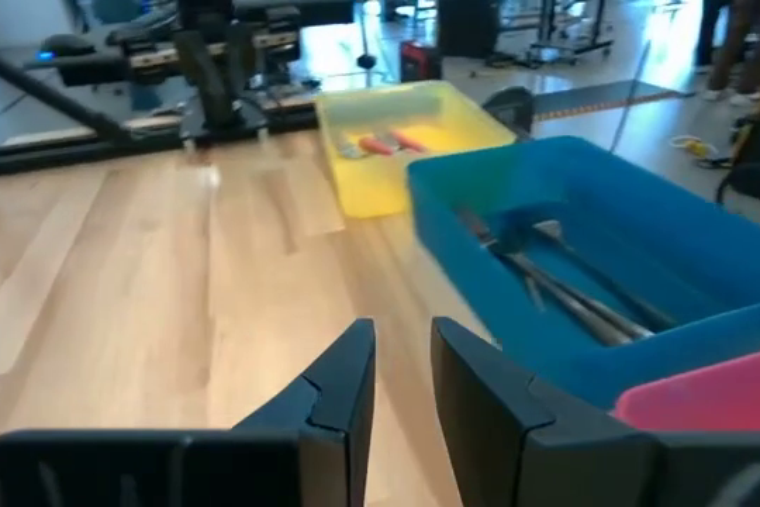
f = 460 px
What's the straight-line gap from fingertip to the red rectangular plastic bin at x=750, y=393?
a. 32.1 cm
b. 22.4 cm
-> b. 22.4 cm
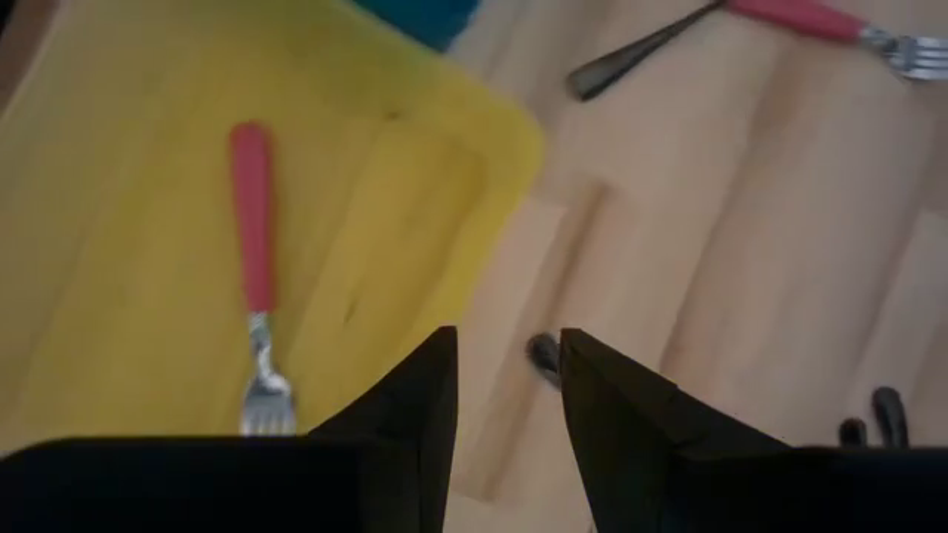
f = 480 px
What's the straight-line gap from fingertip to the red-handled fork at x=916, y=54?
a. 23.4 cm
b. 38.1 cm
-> b. 38.1 cm
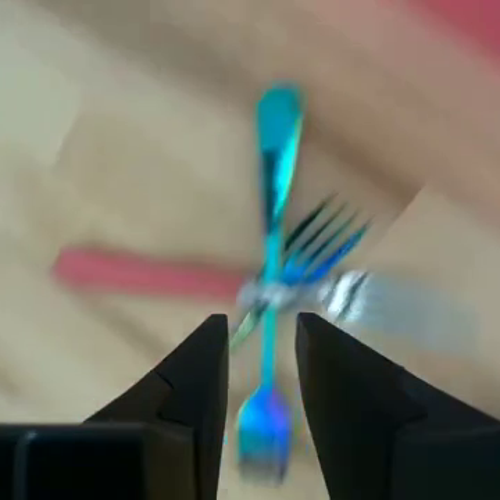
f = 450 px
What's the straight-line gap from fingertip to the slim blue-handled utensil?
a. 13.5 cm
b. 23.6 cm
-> a. 13.5 cm
